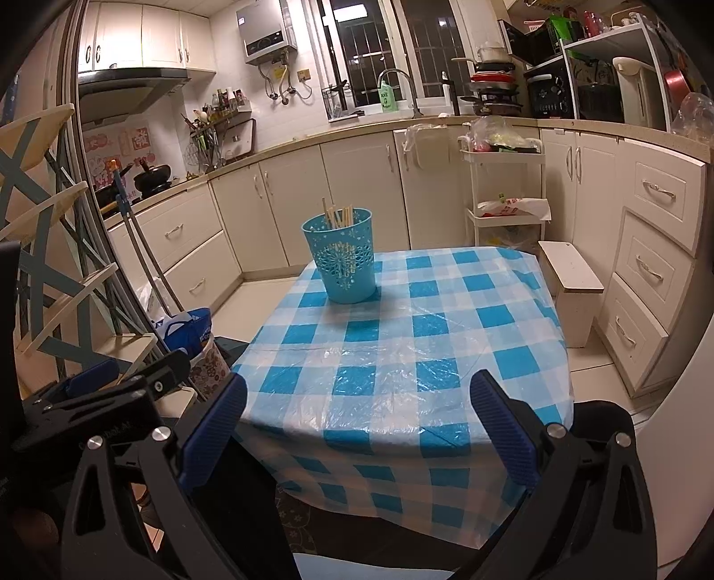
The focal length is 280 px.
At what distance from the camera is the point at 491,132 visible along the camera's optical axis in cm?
88.2

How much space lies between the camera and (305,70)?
1386mm

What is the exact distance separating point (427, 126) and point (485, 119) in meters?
0.264

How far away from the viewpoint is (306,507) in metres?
0.512

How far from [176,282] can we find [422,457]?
1.396 metres

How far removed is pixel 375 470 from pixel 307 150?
139.2 centimetres

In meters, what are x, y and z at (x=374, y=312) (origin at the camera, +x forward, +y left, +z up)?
(0.502, -0.027, -0.025)

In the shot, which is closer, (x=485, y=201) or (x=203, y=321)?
(x=203, y=321)

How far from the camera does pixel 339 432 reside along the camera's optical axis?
300 mm

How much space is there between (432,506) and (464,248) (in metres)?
0.573

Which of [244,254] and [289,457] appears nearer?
[289,457]

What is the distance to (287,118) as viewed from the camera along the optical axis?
1.609 meters

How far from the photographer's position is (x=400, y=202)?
4.356 ft

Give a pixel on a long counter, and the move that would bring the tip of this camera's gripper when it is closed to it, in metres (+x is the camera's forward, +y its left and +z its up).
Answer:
(357, 127), offset (1.015, 0.011, 0.867)

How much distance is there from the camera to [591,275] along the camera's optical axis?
0.700m

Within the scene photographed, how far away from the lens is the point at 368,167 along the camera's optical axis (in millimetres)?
1256

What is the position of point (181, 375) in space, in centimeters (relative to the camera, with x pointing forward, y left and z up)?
(13.4, 10.6, -4.6)

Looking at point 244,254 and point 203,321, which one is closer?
point 203,321
